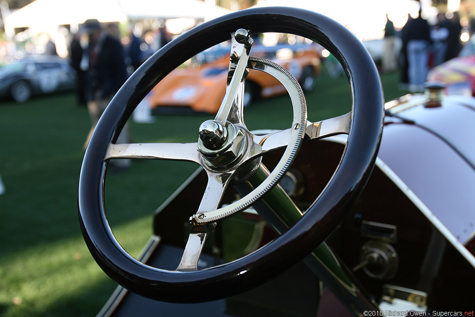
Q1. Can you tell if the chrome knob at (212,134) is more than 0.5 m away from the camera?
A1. Yep

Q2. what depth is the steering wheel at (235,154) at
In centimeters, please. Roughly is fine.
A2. 89 cm

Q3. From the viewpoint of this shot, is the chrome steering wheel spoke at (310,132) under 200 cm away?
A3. Yep

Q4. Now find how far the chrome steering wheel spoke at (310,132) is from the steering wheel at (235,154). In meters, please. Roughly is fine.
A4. 0.10 m

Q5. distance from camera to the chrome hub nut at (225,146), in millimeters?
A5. 885 mm

